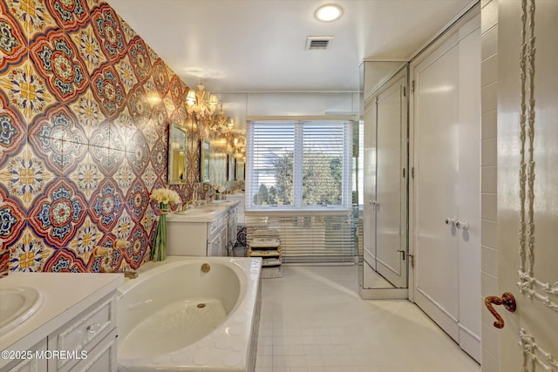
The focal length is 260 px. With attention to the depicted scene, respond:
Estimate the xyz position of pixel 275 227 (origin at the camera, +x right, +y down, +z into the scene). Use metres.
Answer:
(-0.06, 0.61, 3.75)

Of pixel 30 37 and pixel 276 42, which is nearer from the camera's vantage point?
pixel 30 37

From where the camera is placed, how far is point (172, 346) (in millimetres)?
1731

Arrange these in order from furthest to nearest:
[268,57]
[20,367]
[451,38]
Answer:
[268,57] > [451,38] > [20,367]

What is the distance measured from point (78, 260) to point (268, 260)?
2.18 metres

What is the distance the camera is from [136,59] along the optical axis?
2.14m

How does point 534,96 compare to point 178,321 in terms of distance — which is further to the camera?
point 178,321

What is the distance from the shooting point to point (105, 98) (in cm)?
176

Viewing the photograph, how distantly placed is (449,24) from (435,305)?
232cm

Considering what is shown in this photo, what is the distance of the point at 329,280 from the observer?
3211mm

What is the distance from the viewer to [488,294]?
1.34m

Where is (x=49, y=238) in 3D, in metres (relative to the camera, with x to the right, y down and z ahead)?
(-1.21, 0.27, 1.34)

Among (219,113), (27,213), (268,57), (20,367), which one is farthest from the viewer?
(219,113)

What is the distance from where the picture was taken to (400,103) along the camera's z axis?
2.69m

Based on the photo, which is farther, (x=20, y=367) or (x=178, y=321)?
(x=178, y=321)

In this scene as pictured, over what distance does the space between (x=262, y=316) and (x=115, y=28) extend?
2.64 meters

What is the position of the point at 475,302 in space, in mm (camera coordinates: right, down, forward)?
(1354, 805, 1764)

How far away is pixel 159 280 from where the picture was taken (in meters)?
2.13

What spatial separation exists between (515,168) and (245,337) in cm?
128

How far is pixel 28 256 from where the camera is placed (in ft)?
4.03

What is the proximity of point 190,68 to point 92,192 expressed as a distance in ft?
5.84

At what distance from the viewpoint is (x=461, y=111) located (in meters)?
1.90

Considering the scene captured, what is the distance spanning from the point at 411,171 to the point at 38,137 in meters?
2.83
